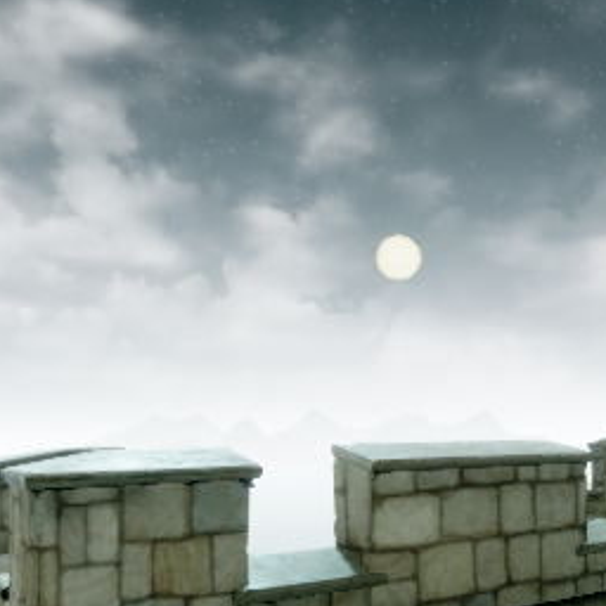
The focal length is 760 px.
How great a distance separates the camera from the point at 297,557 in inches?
216

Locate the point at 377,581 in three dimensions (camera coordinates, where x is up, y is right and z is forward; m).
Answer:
(-1.99, 0.53, 5.15)

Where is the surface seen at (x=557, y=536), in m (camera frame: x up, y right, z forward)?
(-1.97, 2.13, 5.91)

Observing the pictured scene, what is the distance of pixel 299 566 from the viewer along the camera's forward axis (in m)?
5.27

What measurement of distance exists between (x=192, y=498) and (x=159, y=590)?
1.89 feet

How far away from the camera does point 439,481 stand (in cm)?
551

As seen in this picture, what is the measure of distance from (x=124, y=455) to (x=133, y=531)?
58 cm

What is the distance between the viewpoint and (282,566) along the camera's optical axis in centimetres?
527

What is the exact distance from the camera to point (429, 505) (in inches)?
214

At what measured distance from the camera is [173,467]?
475 centimetres

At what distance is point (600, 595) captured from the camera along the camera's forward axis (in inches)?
232

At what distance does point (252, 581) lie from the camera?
4968 millimetres

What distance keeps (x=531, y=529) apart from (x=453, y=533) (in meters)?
0.80

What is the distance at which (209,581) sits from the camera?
4.74 meters

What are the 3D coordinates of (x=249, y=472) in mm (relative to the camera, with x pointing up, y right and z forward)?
(-1116, -321, 4915)
